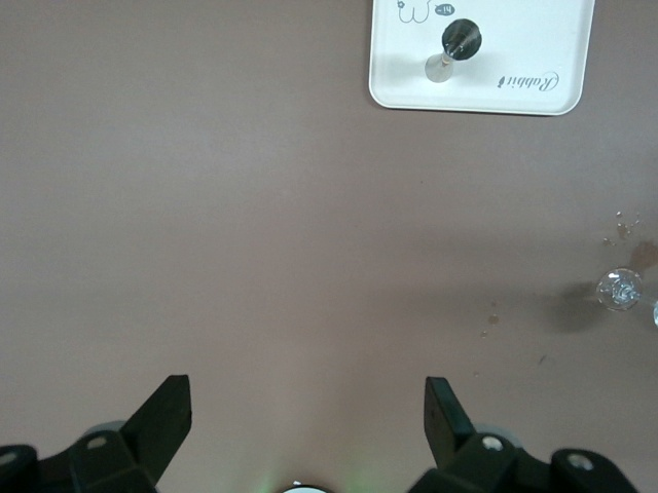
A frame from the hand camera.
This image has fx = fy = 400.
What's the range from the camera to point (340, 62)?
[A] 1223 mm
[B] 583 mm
[B] 583 mm
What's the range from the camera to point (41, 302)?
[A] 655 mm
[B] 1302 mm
[A] 655 mm
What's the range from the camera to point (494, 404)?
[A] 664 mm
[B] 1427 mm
[A] 664 mm
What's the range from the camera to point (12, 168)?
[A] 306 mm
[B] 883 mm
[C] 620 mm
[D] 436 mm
[C] 620 mm
